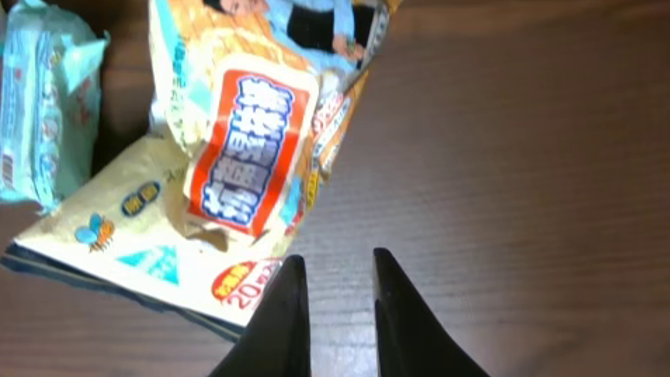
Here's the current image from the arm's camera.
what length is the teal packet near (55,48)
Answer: ~10.1 centimeters.
